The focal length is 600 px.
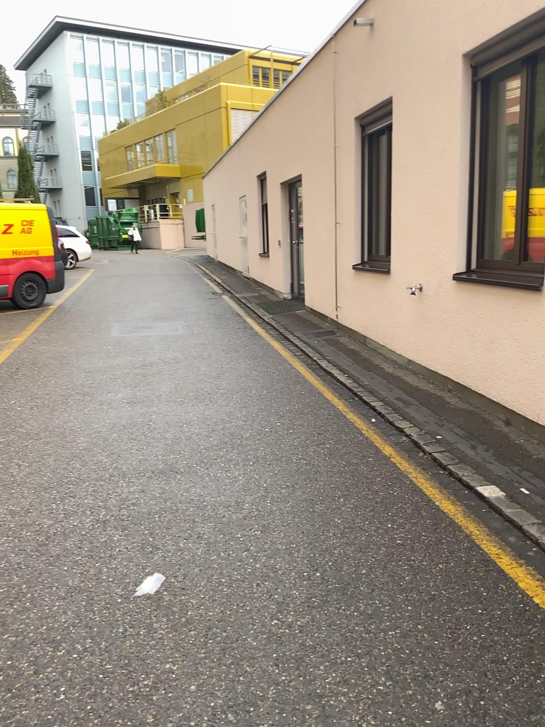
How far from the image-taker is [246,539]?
9.84ft

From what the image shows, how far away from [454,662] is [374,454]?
195 centimetres

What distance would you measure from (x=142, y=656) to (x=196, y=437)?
2.19m

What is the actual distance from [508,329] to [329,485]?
1.86 m

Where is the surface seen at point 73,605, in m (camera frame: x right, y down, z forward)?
(-0.82, 1.03, 2.50)

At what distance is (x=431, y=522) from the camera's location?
10.4ft

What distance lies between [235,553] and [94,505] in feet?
3.13

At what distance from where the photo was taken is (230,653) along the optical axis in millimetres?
2215

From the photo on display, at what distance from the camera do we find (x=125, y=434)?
4352 millimetres

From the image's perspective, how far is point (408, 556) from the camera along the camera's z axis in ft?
9.37

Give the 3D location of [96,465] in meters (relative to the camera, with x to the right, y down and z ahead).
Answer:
(-1.12, 0.71, 3.86)

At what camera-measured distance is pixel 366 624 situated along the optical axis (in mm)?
2375

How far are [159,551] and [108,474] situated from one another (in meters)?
0.99

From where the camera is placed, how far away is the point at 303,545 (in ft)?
9.68

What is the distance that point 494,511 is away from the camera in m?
3.25

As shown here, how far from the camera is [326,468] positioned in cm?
386

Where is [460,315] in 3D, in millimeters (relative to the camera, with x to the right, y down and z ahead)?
(1525, -326, 4879)

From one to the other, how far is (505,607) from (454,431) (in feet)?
6.52
